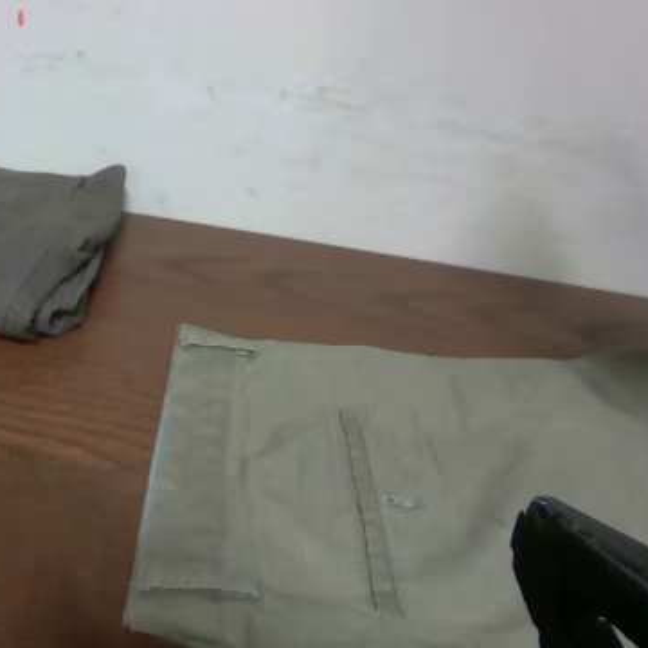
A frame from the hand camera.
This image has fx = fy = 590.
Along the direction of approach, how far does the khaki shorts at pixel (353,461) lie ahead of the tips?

approximately 0.206m

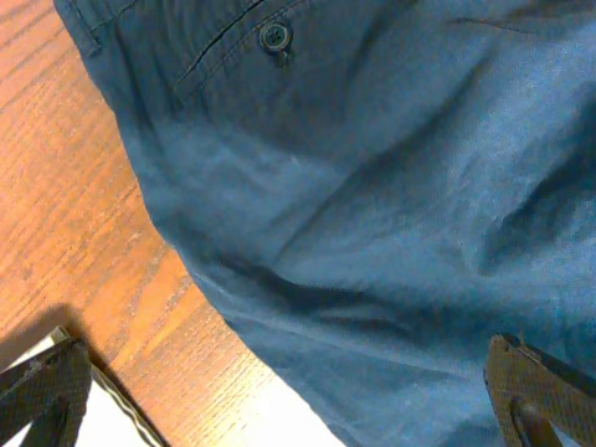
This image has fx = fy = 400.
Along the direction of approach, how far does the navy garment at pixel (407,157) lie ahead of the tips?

approximately 0.106m

